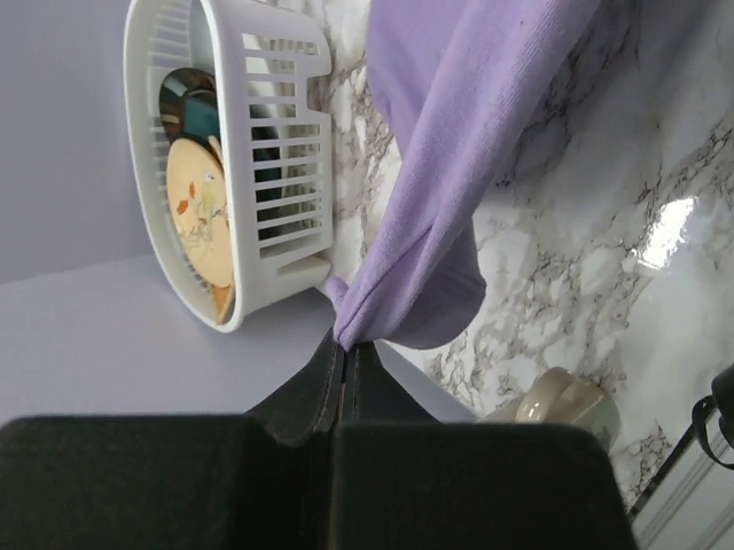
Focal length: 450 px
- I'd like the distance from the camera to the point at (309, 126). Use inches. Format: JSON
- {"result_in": 21.0}
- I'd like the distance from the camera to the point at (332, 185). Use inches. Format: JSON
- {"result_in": 23.0}
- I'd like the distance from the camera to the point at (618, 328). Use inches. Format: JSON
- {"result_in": 14.3}
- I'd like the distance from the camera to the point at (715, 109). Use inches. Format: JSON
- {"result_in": 11.3}
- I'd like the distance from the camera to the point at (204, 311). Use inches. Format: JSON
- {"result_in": 23.9}
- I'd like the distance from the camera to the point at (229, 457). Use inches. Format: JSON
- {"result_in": 1.4}
